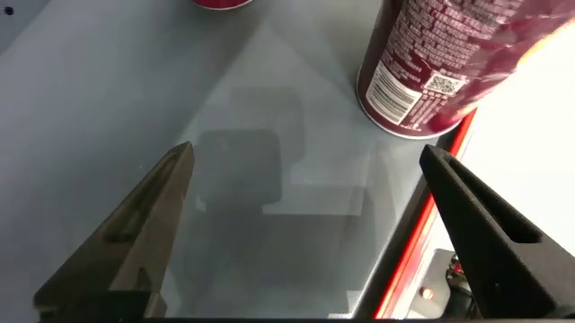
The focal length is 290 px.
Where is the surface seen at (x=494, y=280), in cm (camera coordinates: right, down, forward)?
(5.8, 3.1, 8.1)

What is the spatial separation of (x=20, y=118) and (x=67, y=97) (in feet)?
0.116

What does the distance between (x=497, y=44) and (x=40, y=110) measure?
0.269 metres

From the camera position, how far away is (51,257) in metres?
0.181

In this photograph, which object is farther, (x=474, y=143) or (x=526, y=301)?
(x=474, y=143)

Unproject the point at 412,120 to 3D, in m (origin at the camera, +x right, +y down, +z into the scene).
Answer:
(0.070, -0.025, 0.160)

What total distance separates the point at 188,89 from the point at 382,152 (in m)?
0.135

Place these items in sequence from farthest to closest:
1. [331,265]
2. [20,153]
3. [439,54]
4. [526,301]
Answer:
1. [20,153]
2. [331,265]
3. [439,54]
4. [526,301]

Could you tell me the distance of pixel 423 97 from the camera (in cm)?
13.9

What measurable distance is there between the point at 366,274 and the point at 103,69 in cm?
22.6

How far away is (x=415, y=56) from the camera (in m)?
0.123

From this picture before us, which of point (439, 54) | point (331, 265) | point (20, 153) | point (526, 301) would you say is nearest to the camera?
point (526, 301)

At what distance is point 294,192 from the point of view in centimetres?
17.8

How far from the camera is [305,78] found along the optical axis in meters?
0.198

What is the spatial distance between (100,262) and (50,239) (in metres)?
0.151

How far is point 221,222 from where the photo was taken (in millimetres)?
178

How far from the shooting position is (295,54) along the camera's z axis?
20.3 centimetres

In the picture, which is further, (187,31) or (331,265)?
(187,31)

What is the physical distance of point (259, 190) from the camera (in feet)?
0.592

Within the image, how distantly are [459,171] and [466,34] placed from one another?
0.048m

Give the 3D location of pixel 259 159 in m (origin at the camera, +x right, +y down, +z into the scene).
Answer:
(-0.015, -0.005, 0.186)

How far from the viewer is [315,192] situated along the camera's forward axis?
0.578 feet
